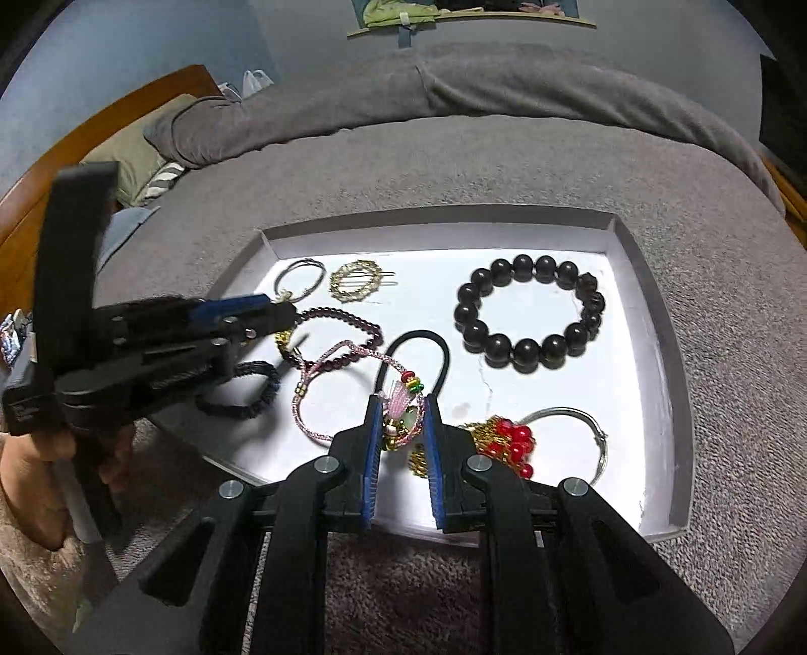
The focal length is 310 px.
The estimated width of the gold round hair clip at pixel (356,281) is 0.04 metres.
